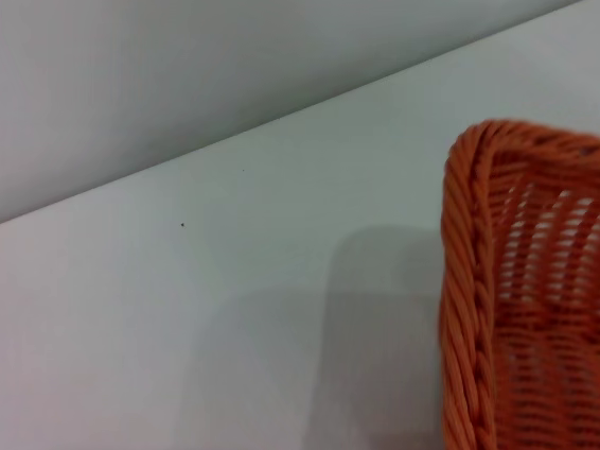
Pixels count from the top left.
Measured from the camera, the closer of the spot at pixel (324, 54) and the spot at pixel (40, 274) is the spot at pixel (40, 274).
Relative to the camera, the spot at pixel (23, 242) sits at a depth of 33.2 centimetres.
Comparing how far the spot at pixel (144, 346) and the spot at pixel (488, 101) are from the camera, the farther is the spot at pixel (488, 101).
